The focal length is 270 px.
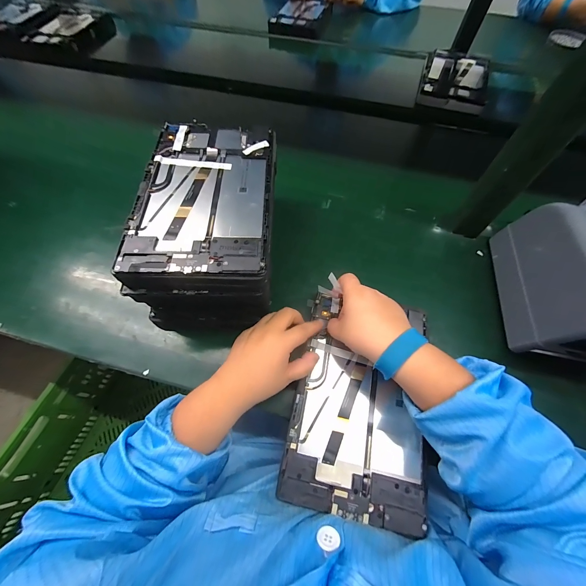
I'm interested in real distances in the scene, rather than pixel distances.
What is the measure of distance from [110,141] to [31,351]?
1.23 meters

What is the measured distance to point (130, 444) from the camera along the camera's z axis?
268 mm

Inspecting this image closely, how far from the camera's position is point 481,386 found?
22.4cm

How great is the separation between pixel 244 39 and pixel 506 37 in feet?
4.06

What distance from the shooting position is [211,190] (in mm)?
312

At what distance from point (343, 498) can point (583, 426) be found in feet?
1.04

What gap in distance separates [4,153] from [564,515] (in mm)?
1037

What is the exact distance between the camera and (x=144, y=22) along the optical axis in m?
1.33

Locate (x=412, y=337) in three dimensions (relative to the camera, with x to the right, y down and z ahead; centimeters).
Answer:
(11.5, 4.3, 25.6)

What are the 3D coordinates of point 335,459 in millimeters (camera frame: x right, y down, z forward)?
(45, 178, 284)

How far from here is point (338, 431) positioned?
29.5cm

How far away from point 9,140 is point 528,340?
44.67 inches

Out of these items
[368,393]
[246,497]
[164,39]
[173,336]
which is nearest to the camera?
[246,497]

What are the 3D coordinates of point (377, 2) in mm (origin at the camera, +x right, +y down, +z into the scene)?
(295, -1020, 930)

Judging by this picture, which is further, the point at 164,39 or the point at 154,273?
the point at 164,39

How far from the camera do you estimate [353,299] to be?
0.29m

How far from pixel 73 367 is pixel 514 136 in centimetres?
93.6

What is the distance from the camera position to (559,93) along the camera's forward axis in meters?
0.28

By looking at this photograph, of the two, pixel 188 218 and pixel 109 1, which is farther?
pixel 109 1

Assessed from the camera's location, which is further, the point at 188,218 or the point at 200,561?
the point at 188,218

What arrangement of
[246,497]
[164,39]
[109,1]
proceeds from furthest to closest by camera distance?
[164,39]
[109,1]
[246,497]

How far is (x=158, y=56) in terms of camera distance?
148.4 cm

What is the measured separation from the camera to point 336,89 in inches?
51.37
